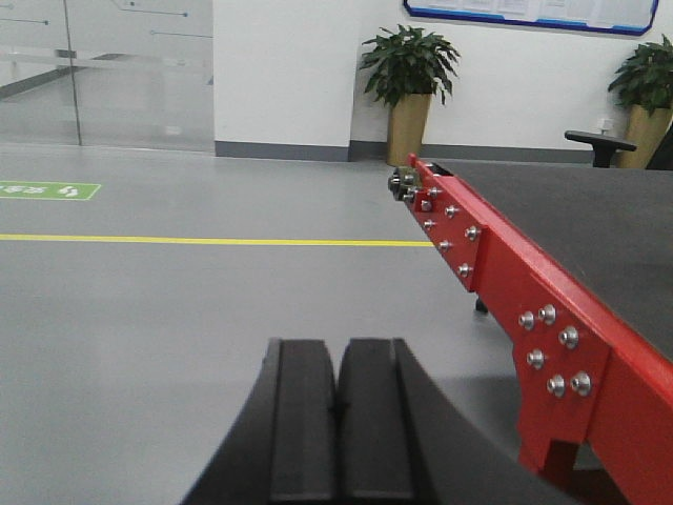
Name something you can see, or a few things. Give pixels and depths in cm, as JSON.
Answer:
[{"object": "red-framed conveyor table", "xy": [505, 280], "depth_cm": 63.0}]

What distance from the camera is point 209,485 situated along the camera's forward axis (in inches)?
3.33

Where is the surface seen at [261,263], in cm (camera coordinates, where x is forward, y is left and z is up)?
(221.8, 31.0, -10.8)

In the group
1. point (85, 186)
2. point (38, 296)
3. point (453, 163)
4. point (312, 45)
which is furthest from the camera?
point (312, 45)

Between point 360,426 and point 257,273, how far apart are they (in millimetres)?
2064

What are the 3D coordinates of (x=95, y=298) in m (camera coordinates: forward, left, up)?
(1.872, 0.845, -0.212)

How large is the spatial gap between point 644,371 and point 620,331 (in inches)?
2.52

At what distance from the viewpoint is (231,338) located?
1.71 metres

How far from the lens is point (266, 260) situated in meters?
2.25

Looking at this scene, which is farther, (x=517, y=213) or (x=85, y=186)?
(x=85, y=186)

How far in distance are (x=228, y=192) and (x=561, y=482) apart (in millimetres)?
2694

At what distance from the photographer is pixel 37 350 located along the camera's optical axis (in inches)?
62.27

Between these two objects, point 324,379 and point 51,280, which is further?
point 51,280

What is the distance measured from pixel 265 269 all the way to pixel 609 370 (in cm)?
182.4

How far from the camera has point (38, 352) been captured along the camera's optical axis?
157.1 cm

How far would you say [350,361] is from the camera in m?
0.12

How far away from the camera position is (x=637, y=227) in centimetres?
75.7

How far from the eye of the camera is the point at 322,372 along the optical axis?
0.374 ft
